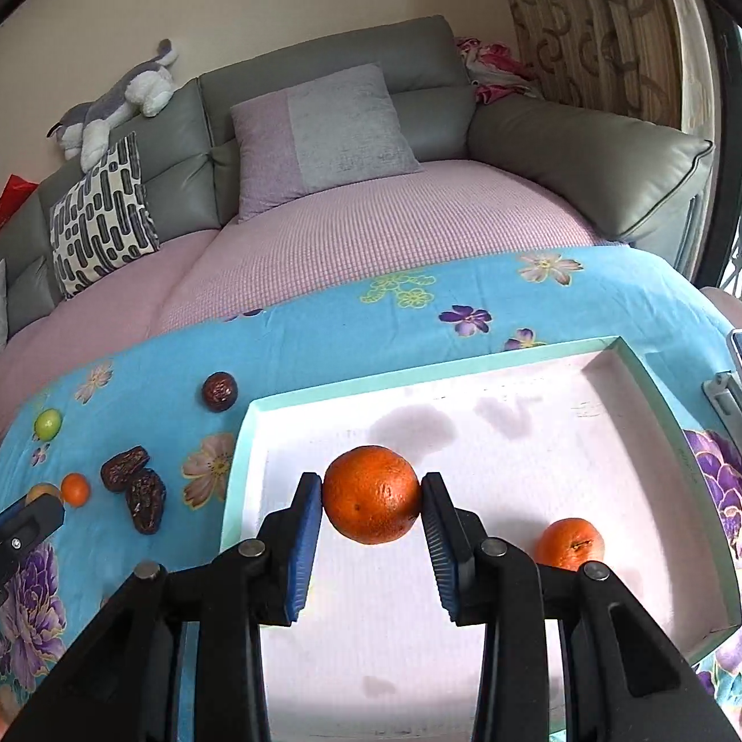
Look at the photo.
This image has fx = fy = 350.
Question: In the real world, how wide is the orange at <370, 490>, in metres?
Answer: Just about 0.032 metres.

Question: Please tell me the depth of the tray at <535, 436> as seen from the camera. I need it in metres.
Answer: The camera is 0.214 metres from the tray at <535, 436>.

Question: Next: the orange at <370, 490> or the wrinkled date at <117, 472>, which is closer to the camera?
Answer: The orange, by the look of it.

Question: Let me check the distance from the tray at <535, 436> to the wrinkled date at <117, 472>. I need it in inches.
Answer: I'd say 13.5 inches.

